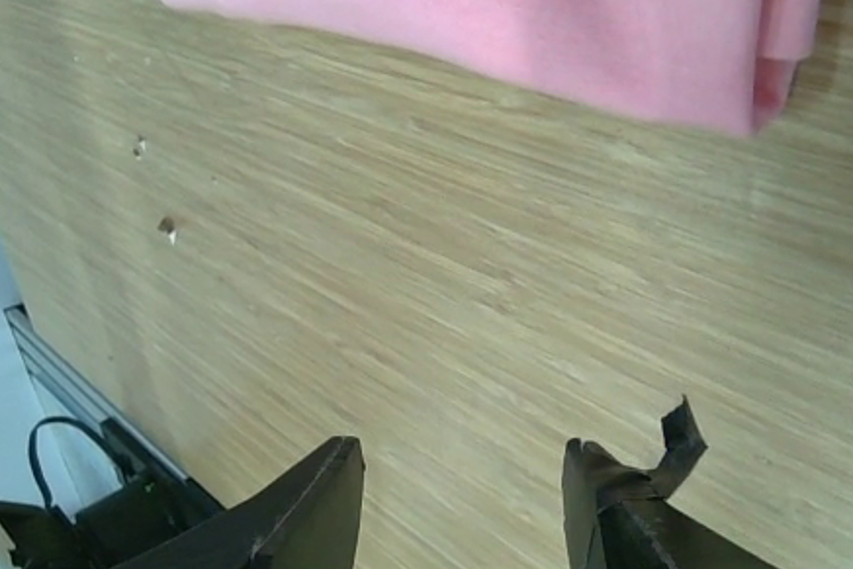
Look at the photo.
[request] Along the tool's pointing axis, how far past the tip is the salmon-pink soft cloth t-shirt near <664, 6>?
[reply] 0.073 m
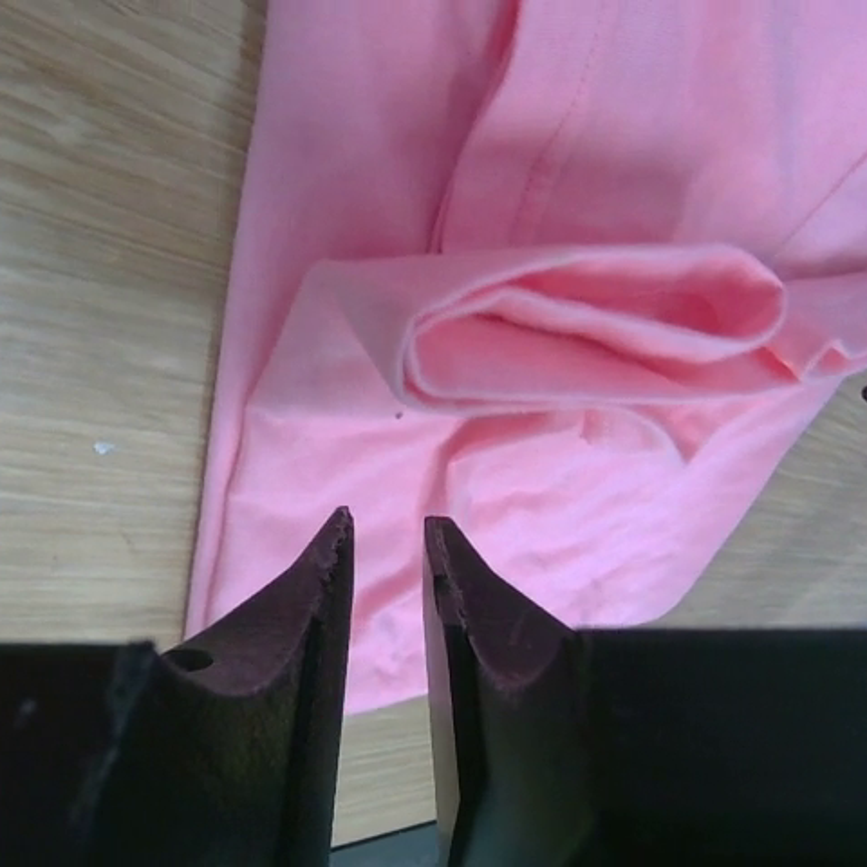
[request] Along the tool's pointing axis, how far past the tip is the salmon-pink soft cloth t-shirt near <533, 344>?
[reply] 0.021 m
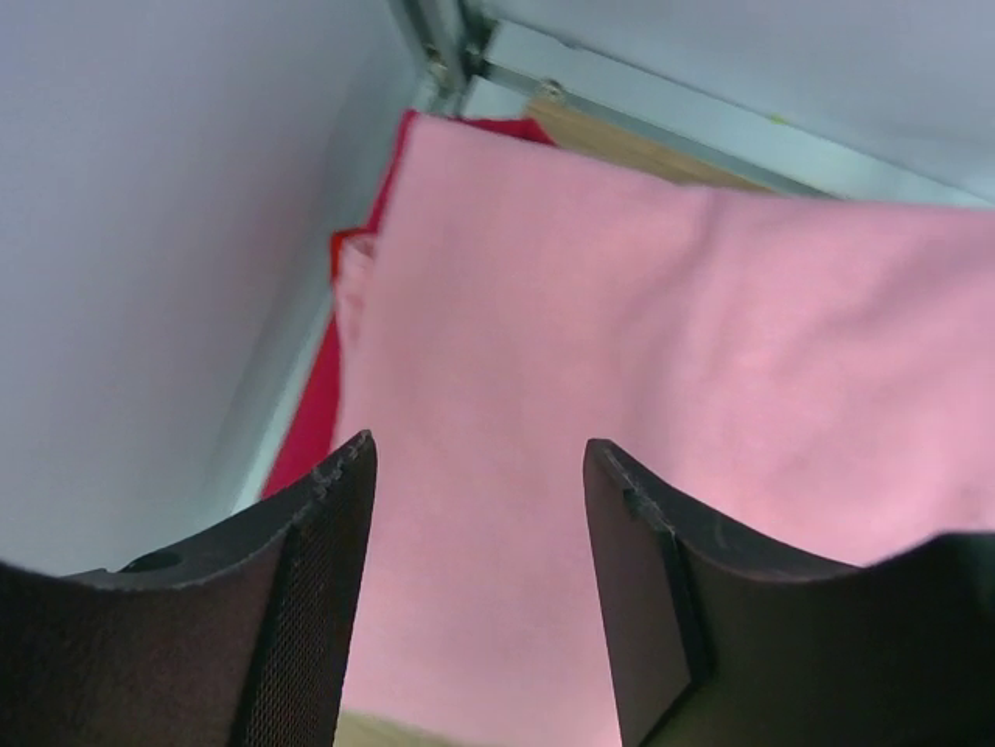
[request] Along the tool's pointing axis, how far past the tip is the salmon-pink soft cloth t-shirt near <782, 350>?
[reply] 0.054 m
